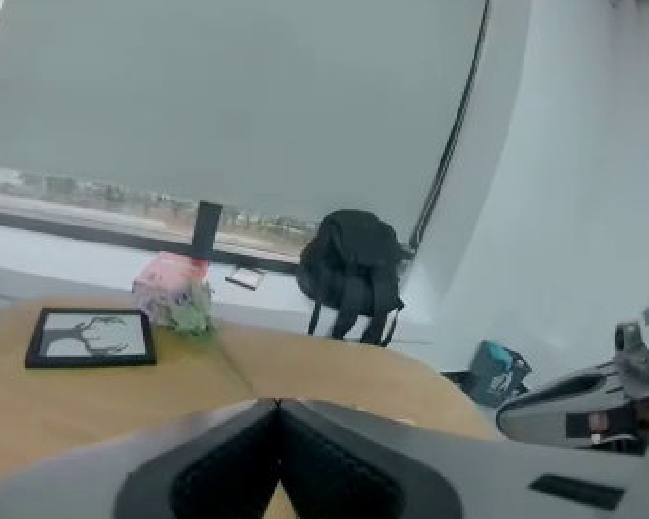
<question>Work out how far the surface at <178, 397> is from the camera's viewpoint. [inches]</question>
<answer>Approximately 13.5 inches.</answer>
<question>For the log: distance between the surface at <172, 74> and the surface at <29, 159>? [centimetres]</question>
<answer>Approximately 51.2 centimetres.</answer>
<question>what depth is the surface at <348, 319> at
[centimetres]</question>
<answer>Its depth is about 93.8 centimetres.</answer>
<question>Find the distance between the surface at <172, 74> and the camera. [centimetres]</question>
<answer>About 66.2 centimetres.</answer>
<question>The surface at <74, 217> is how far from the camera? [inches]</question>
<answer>Maybe 31.1 inches.</answer>
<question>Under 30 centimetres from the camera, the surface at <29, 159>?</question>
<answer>No</answer>
